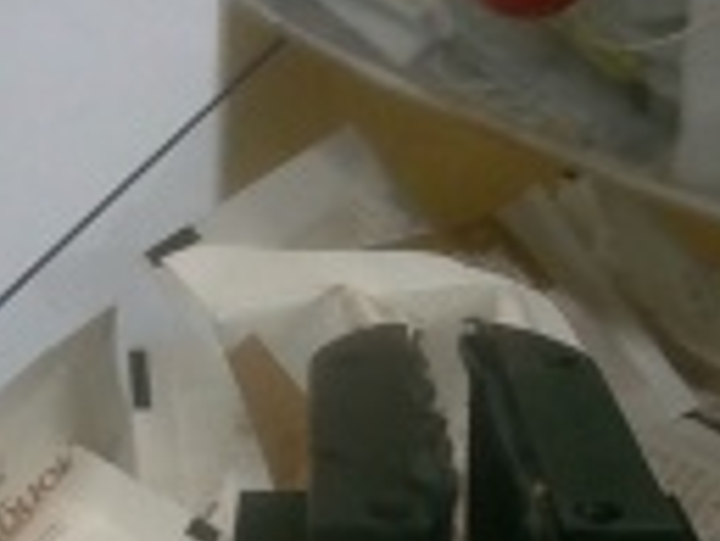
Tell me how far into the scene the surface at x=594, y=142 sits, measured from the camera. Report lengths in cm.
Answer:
~16 centimeters.
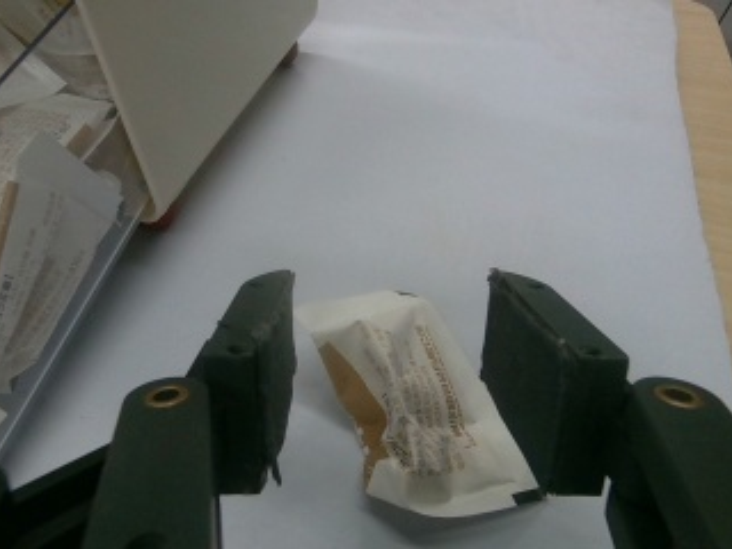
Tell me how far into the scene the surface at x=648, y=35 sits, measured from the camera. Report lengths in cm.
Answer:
~28 centimeters.
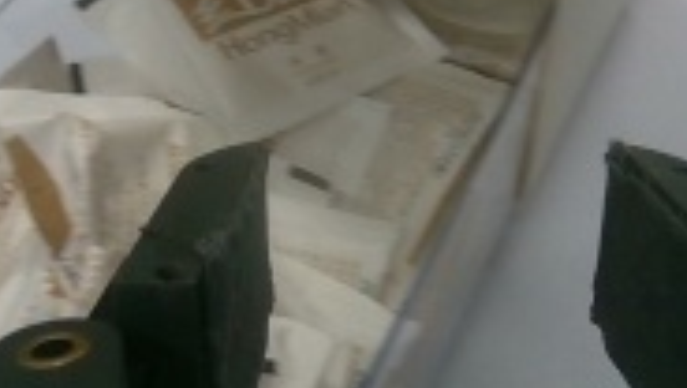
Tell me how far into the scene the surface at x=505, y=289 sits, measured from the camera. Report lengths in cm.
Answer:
~22 centimeters.
